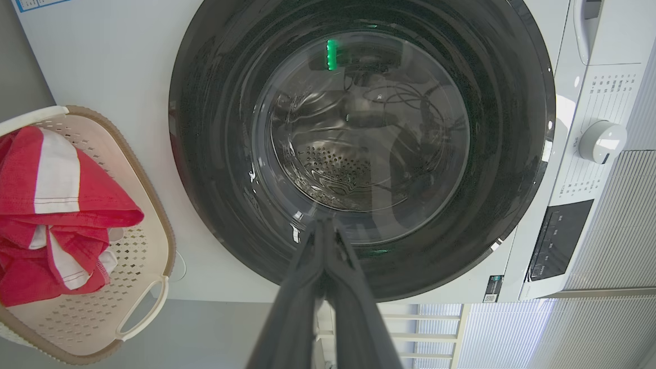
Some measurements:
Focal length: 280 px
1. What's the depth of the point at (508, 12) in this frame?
10.1 inches or so.
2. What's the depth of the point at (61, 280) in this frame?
11.7 inches or so.
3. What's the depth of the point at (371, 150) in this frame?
15.3 inches or so.
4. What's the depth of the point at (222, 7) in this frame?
10.9 inches or so.
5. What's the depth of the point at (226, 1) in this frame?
10.8 inches or so.
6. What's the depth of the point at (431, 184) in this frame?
15.1 inches or so.
